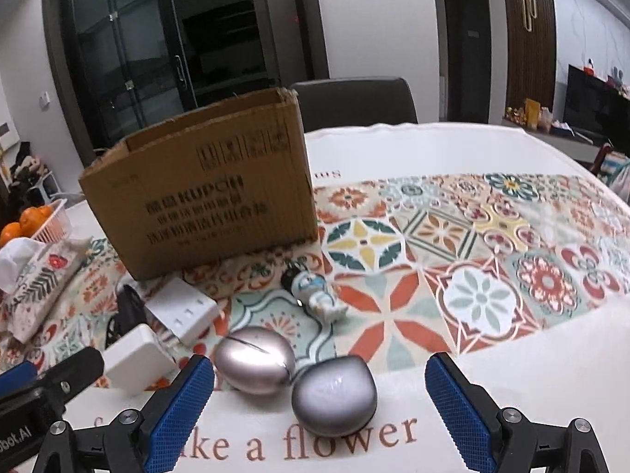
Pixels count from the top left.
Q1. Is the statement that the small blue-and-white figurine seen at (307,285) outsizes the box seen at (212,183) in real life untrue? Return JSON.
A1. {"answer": "yes"}

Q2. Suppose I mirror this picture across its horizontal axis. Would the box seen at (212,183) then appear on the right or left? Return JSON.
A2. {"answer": "left"}

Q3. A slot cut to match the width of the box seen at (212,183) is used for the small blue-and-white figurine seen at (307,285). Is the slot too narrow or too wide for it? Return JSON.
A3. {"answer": "too wide"}

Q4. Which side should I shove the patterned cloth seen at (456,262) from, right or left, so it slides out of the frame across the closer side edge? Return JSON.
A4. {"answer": "left"}

